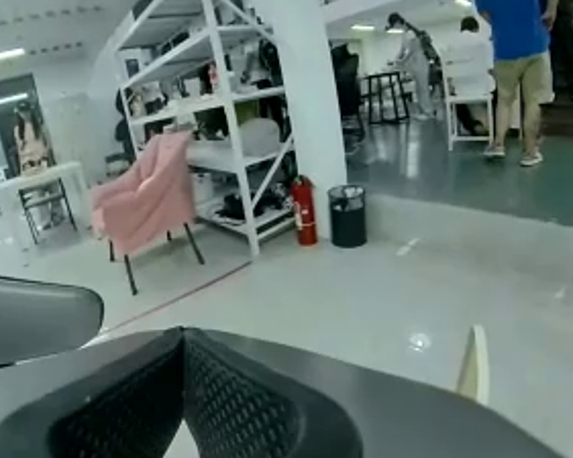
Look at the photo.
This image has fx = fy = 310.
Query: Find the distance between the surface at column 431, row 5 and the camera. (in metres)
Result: 6.052
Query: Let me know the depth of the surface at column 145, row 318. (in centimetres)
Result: 145.9
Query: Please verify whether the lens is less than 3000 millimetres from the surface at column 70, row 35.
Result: nope
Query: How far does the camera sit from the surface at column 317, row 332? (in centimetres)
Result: 134.5
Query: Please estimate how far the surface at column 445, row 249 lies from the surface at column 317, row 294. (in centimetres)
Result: 76.1
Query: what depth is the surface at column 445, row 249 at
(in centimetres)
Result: 172.8
